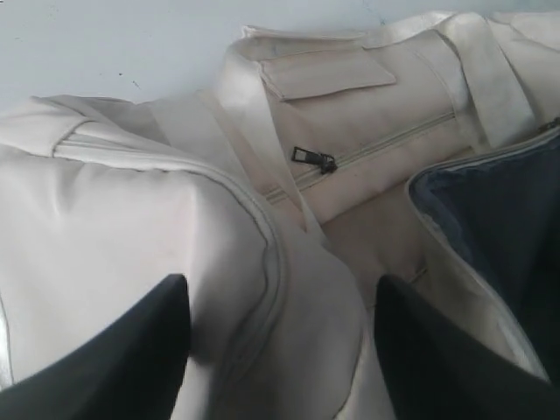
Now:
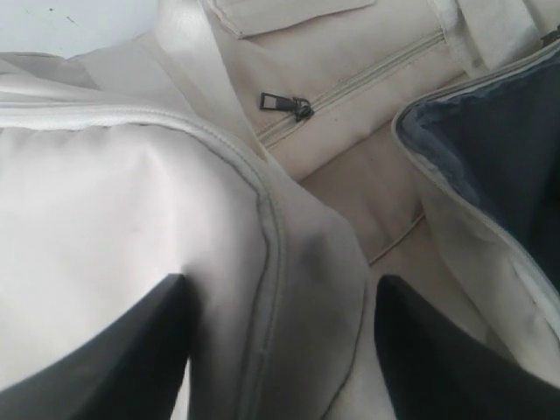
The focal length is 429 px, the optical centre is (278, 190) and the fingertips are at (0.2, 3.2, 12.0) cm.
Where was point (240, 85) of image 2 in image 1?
[281, 139]
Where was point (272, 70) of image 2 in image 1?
[305, 129]
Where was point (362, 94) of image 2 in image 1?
[380, 156]
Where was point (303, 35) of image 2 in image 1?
[334, 103]
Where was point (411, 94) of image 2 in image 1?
[422, 160]
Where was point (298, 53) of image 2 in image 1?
[328, 117]
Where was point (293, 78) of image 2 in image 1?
[322, 137]
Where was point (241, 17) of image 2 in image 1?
[283, 83]
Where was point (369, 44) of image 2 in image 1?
[389, 115]
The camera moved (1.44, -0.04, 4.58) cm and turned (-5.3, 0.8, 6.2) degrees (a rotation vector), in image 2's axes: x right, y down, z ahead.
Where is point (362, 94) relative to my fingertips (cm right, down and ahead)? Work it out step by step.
Same point in image 1: (380, 156)
Lens distortion: small, but the point shifts too little to triangulate reliably
Depth by eye ≈ 30.0 cm
Right of the camera = (x - centre x) * depth / focal length = (362 - 278) * 30.0 / 429 = 5.9 cm
Down from the camera = (y - centre y) * depth / focal length = (94 - 190) * 30.0 / 429 = -6.7 cm
From the fingertips = (right, down, depth) - fingertips = (5.9, -6.7, 30.0) - (0.2, 3.2, 12.0) = (5.7, -9.9, 18.0) cm
If I closed now, would that point be between the fingertips? no
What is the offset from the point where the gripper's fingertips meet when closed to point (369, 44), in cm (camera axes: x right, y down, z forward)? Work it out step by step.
Same point in image 1: (389, 115)
Lens distortion: small
With the camera's turn undone = (389, 115) rotated by (5.3, -0.8, -6.2) degrees = (374, 62)
Disparity in y = 62 - 44 = 18 px
Pixels from centre = 62 - 190 = -128 px
Depth = (focal length * move down - pixels from centre * move ahead) / disparity = (429 * (-0.04) - (-128) * 4.58) / 18 = (-17.16 - (-586.24)) / 18 = 569.08 / 18 = 31.6 cm
Right of the camera = (x - centre x) * depth / focal length = (369 - 278) * 31.6 / 429 = 6.7 cm
Down from the camera = (y - centre y) * depth / focal length = (44 - 190) * 31.6 / 429 = -10.8 cm
From the fingertips = (right, down, depth) - fingertips = (6.7, -10.8, 31.6) - (0.2, 3.2, 12.0) = (6.5, -14.0, 19.6) cm
If I closed now, would that point be between the fingertips? no
